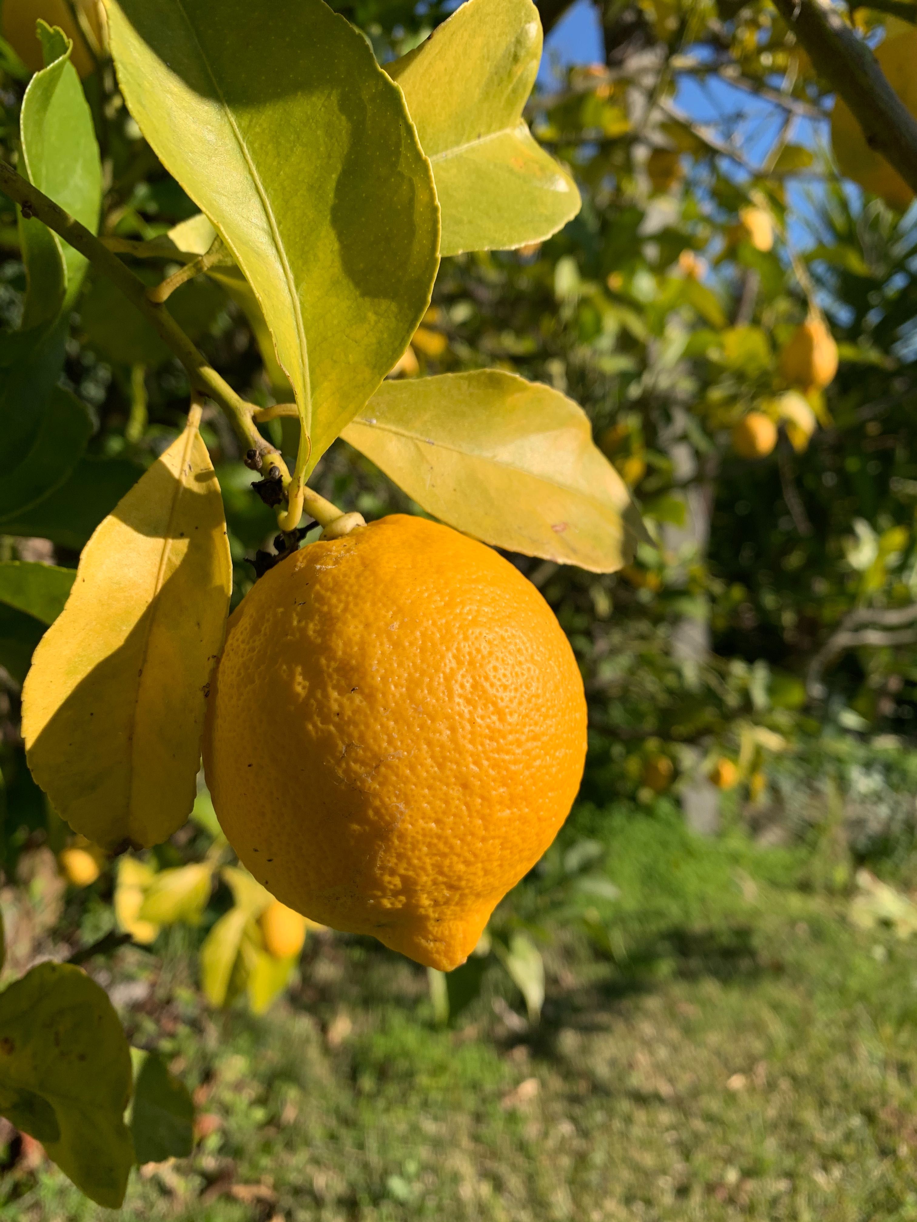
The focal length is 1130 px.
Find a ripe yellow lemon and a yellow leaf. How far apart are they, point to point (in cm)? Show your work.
Ripe yellow lemon: pixel (394, 735), depth ≈ 20.3 cm
Yellow leaf: pixel (136, 658), depth ≈ 20.5 cm
Offset in the image plane ≈ 4.9 cm
Depth offset = 20.5 − 20.3 = 0.2 cm
Distance = √(offset in the image plane² + depth offset²) = √(4.9² + 0.2²) = 4.9 cm
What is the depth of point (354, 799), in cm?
20.2
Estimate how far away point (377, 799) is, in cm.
20.2
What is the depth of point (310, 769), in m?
0.202
